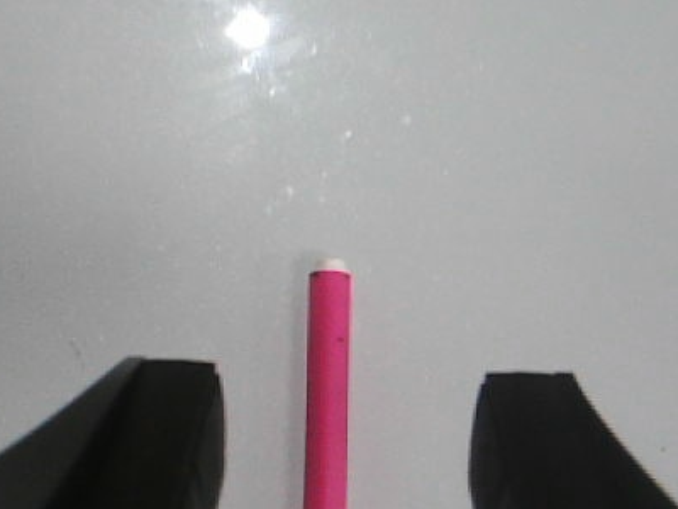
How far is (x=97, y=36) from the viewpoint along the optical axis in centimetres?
34.3

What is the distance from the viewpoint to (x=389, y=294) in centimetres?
32.3

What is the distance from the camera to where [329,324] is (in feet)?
1.00

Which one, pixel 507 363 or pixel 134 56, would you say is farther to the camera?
pixel 134 56

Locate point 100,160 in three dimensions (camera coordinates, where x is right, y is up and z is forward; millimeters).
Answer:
(-94, 37, 331)

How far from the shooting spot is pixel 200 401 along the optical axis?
0.348 ft

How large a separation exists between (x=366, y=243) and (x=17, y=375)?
139 mm

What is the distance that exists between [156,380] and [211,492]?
0.02m

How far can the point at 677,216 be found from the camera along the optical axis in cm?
33.1

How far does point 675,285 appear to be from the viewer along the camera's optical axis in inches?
12.82

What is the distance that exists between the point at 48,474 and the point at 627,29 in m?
0.33

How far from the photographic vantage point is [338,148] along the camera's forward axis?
13.17 inches

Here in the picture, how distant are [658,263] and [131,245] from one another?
0.679ft

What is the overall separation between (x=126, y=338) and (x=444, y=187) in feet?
0.45

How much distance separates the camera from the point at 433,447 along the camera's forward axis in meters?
0.31

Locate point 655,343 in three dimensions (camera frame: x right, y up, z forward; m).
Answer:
(0.122, -0.034, 0.321)

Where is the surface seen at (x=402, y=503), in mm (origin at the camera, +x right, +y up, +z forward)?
(23, -91, 307)

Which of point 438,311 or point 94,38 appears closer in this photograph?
point 438,311

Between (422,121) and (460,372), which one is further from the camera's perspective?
(422,121)

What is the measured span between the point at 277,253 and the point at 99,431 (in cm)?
23.1

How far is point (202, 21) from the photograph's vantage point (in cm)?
34.5
